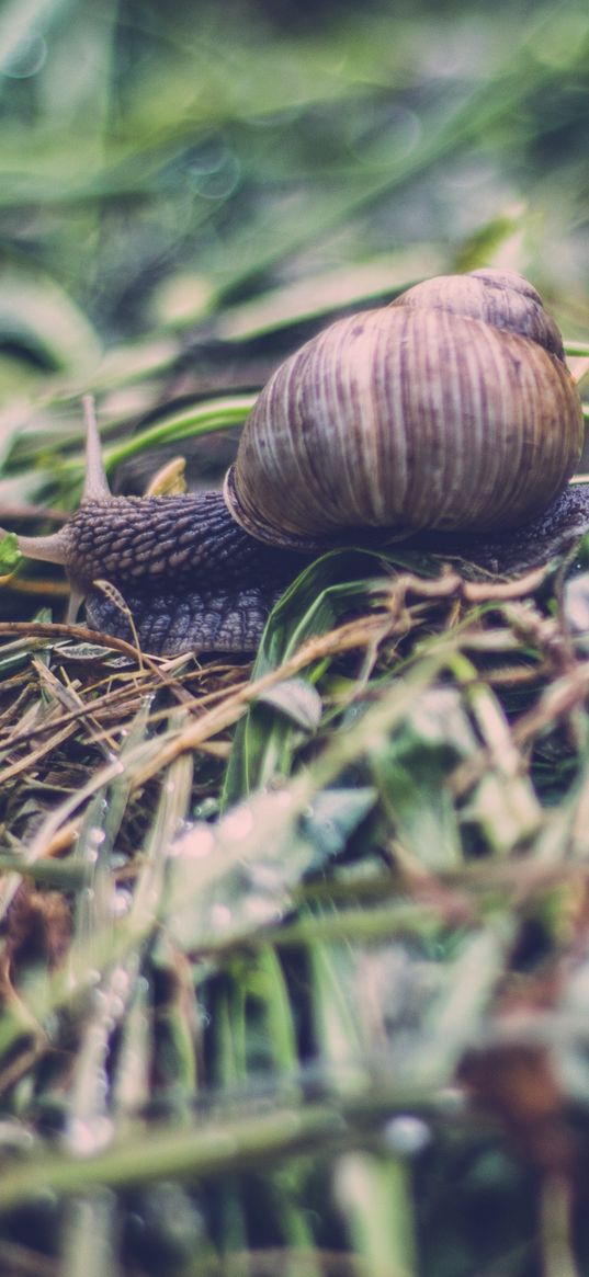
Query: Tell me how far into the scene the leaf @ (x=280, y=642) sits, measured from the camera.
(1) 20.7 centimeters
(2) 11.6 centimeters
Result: 2
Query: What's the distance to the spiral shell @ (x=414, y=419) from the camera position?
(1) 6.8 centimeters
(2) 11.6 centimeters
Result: 2
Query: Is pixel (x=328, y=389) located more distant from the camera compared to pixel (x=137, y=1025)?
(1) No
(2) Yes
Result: 2
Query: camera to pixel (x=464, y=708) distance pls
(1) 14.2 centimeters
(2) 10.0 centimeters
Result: 2
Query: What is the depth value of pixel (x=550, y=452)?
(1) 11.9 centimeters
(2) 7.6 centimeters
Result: 1
